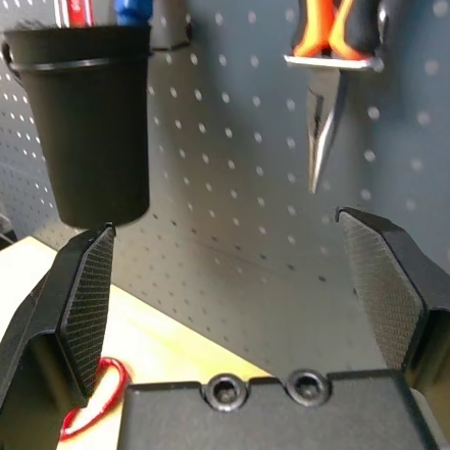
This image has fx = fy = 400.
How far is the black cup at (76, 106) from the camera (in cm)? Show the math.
Physical span ≈ 12.1 cm
Endpoints: (76, 27), (76, 227)
Span in pixels = 227 - 27 = 200 px
Depth = focal length · physical span / span in pixels = 400 · 12.1 / 200 = 24.2 cm
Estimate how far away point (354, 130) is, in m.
0.23
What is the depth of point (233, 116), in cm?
28.6
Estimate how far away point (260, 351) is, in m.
0.39
